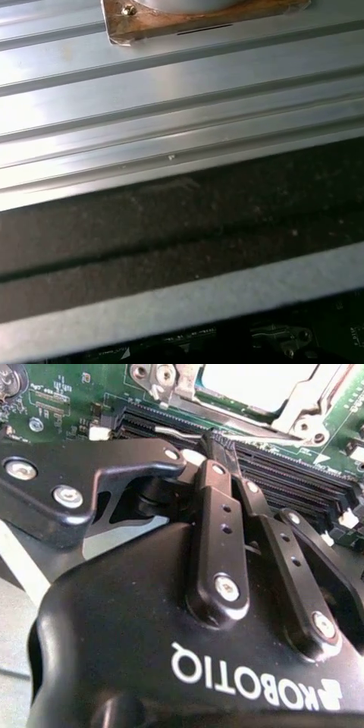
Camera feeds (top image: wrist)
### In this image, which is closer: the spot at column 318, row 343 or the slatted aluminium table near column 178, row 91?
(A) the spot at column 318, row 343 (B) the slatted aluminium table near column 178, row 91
(A) the spot at column 318, row 343

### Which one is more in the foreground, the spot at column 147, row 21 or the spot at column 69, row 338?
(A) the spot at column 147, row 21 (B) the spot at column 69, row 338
(B) the spot at column 69, row 338

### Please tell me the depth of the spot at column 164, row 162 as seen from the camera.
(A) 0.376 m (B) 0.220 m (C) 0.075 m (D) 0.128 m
(B) 0.220 m

